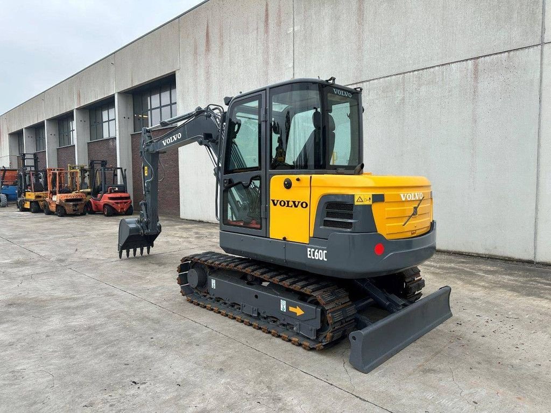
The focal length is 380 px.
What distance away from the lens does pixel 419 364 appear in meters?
3.73

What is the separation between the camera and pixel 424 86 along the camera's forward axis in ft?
30.0

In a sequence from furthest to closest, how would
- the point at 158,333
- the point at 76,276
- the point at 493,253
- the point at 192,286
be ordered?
the point at 493,253 → the point at 76,276 → the point at 192,286 → the point at 158,333

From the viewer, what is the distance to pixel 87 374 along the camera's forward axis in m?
3.55

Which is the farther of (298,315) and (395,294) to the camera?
(395,294)

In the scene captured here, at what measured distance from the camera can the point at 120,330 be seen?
455 centimetres

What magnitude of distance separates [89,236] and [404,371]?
1065cm

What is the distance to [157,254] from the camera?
29.3 feet

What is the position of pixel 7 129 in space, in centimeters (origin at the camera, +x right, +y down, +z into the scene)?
(-2748, -786, 3881)

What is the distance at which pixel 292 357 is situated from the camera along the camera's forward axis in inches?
152

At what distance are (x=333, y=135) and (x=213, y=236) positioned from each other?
26.5 ft

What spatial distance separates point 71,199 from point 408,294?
1710cm

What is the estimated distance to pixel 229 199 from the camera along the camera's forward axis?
16.1ft

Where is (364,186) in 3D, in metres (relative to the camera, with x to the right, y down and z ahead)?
(0.84, -0.19, 3.59)

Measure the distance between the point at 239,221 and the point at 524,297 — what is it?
448cm

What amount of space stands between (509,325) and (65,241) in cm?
1074

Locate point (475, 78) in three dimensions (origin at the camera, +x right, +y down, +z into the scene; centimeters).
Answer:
(442, -282, 835)

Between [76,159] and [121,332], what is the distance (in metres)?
24.8

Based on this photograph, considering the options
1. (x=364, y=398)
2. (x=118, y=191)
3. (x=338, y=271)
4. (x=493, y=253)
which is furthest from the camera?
(x=118, y=191)

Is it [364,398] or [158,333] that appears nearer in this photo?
[364,398]

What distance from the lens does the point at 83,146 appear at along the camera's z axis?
25375 millimetres

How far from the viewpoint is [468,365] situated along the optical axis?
370 cm
